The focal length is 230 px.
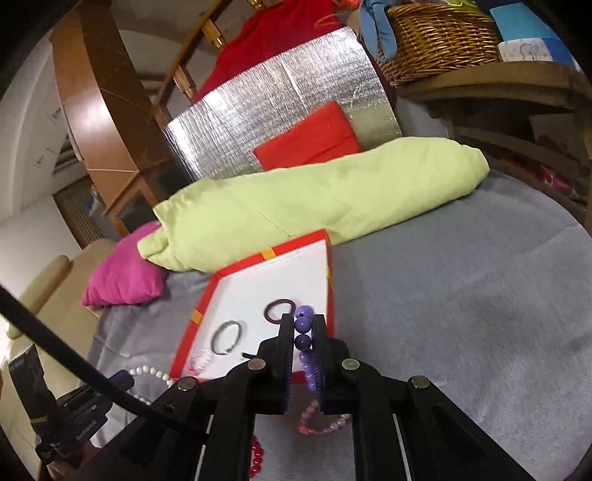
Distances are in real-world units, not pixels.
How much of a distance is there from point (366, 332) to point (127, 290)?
70.2 centimetres

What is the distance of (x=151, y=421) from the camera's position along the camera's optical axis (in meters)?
0.044

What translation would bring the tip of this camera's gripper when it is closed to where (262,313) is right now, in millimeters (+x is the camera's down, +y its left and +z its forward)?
(46, 59, 213)

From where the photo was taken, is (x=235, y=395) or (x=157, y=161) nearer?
(x=235, y=395)

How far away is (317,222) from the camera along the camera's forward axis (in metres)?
0.406

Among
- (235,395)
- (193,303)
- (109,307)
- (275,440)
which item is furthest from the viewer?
(109,307)

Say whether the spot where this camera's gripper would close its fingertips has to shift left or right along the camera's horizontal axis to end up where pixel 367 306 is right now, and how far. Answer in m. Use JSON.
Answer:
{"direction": "right", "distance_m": 0.083}

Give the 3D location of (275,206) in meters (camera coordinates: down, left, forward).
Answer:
(-0.102, 0.045, 0.420)

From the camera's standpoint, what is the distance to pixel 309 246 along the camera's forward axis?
42.5 centimetres

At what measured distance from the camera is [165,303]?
60.0cm

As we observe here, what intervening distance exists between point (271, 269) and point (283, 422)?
0.290 metres

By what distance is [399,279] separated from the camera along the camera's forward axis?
27.7cm

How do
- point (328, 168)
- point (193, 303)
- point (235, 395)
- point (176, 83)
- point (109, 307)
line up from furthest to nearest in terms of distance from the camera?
point (176, 83), point (109, 307), point (193, 303), point (328, 168), point (235, 395)

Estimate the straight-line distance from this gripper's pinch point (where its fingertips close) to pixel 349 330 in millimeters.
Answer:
144

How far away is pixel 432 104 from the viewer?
0.675 meters

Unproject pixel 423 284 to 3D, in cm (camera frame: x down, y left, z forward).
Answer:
(3.0, -15.4, 25.1)

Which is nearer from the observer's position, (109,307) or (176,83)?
(109,307)

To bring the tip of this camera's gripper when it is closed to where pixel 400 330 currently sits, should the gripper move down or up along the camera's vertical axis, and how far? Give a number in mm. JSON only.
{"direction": "down", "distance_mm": 39}

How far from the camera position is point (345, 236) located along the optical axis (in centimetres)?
40.1

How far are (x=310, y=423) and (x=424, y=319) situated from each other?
0.160m

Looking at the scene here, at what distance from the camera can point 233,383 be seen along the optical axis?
0.218 feet

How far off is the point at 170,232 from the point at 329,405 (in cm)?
56.4

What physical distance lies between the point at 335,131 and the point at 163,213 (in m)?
0.670

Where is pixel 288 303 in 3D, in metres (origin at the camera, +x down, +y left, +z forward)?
(0.064, 0.017, 0.331)

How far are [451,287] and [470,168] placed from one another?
0.231 m

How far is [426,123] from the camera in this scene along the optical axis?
75.3 cm

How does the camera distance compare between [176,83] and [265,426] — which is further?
[176,83]
